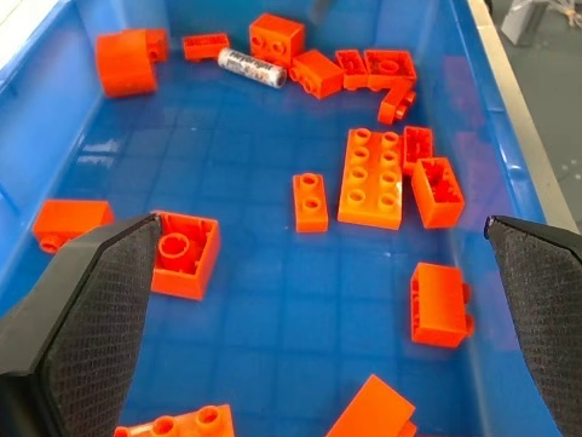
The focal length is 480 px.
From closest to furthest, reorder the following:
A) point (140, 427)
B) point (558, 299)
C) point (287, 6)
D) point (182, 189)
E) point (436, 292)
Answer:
1. point (558, 299)
2. point (140, 427)
3. point (436, 292)
4. point (182, 189)
5. point (287, 6)

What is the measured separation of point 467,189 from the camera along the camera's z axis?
0.218 metres

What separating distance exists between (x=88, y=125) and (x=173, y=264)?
0.127 m

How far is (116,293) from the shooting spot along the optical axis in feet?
0.253

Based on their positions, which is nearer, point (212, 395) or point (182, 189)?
point (212, 395)

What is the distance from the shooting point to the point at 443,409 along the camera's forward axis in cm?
18.0

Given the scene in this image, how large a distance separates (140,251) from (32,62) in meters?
0.187

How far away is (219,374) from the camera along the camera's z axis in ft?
0.615

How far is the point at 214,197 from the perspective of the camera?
0.243m

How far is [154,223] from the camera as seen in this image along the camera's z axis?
0.099 m

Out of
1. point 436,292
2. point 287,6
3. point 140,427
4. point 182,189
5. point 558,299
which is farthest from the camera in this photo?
point 287,6

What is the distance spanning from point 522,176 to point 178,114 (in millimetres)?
192

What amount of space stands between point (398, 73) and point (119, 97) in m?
0.176

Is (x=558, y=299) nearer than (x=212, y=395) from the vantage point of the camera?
Yes

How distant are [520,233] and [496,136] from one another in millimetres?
121

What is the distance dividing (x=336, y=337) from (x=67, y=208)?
134 mm

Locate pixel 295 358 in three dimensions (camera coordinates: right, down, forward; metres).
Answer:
(0.002, 0.056, 0.192)

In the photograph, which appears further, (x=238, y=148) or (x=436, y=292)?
(x=238, y=148)

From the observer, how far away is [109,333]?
73 mm

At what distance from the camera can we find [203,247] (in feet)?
0.698

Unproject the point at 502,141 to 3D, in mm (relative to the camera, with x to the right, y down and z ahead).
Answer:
(87, -32, 196)

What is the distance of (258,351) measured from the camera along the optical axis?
19.4cm

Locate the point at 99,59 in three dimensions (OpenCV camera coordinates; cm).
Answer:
(-11.3, -9.3, 27.2)
